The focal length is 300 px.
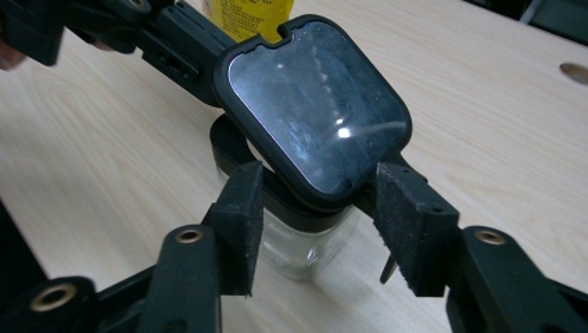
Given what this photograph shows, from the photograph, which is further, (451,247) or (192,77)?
(192,77)

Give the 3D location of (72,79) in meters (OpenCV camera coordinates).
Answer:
(-0.204, -0.080, 0.276)

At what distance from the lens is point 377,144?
0.424 ft

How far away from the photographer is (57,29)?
14.1 centimetres

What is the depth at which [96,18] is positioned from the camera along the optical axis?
5.34 inches

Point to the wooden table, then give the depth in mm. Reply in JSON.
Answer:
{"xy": [499, 139], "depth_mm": 277}

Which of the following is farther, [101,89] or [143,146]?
[101,89]

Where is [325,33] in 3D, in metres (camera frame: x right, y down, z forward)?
(0.015, -0.062, 0.140)

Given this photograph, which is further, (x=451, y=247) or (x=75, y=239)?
(x=75, y=239)

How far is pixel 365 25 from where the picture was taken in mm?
392

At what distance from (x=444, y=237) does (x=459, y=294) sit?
0.013 metres

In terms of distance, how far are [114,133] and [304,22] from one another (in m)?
0.184

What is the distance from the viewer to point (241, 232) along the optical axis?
0.235 ft

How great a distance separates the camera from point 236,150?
0.124 metres

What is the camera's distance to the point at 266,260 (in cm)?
18.6

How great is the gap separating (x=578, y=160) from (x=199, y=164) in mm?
330

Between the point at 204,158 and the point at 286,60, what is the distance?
0.421 ft

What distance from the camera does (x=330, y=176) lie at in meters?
0.119

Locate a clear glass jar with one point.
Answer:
(305, 243)
